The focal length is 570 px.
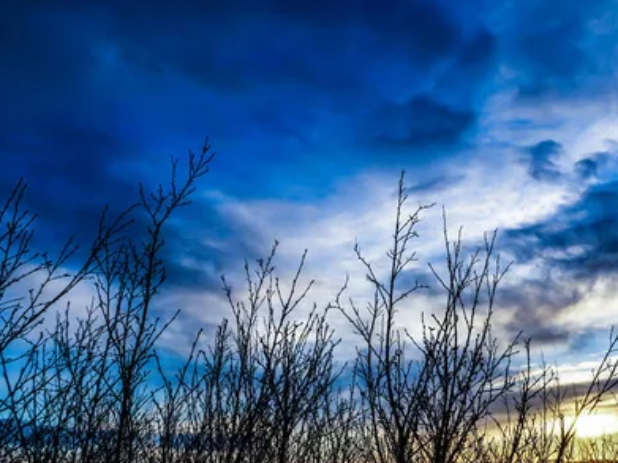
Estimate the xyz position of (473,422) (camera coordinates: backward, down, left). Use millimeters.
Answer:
(-4422, 1528, -1306)

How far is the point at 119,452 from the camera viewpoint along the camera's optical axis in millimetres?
5242

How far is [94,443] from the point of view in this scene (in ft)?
19.5

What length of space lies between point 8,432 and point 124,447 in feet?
4.16

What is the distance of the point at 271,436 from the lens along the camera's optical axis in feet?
19.2

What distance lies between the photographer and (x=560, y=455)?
4168 mm

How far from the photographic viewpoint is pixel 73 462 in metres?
5.76

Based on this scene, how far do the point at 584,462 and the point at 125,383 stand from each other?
14.8m

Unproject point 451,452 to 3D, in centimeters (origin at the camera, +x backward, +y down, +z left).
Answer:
(-457, 181, -116)

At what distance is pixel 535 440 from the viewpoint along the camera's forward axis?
19.1ft

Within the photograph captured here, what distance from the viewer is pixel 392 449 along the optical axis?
4.82 m

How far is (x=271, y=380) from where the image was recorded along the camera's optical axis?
595cm

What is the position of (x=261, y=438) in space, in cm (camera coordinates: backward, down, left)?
(-597, 214, 46)

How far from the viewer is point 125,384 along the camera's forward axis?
5660 mm
